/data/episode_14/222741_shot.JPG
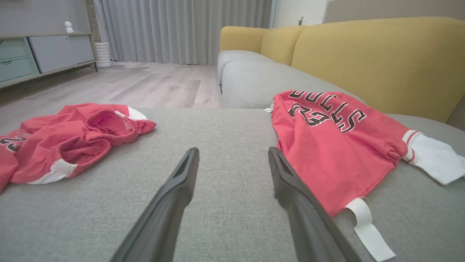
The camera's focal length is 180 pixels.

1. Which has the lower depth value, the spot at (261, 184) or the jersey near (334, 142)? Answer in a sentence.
Depth-wise, of the spot at (261, 184) and the jersey near (334, 142), the nearer is the spot at (261, 184).
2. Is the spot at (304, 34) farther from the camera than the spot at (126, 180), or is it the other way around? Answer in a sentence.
Comparing the spot at (126, 180) and the spot at (304, 34), the more distant object is the spot at (304, 34).
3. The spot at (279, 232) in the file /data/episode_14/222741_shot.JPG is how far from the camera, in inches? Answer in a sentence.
The camera is separated from the spot at (279, 232) in the file /data/episode_14/222741_shot.JPG by 6.9 inches.
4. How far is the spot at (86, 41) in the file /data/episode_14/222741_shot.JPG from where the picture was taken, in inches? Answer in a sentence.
In camera coordinates, the spot at (86, 41) in the file /data/episode_14/222741_shot.JPG has a depth of 85.5 inches.
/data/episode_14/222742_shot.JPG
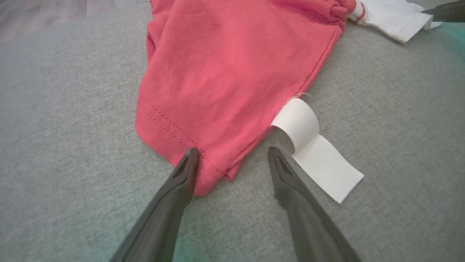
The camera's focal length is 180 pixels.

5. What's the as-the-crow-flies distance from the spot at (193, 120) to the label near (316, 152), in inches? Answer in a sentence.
Taking depth into account, the spot at (193, 120) and the label near (316, 152) are 2.9 inches apart.
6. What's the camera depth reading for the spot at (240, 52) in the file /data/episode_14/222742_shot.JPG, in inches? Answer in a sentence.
From the lens, the spot at (240, 52) in the file /data/episode_14/222742_shot.JPG is about 4.9 inches away.
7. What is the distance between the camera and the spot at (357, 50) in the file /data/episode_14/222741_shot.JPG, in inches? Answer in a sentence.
The distance from the camera to the spot at (357, 50) in the file /data/episode_14/222741_shot.JPG is 33.7 inches.
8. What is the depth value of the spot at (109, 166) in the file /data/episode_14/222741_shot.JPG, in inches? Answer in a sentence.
The z-distance from the camera to the spot at (109, 166) in the file /data/episode_14/222741_shot.JPG is 9.4 inches.
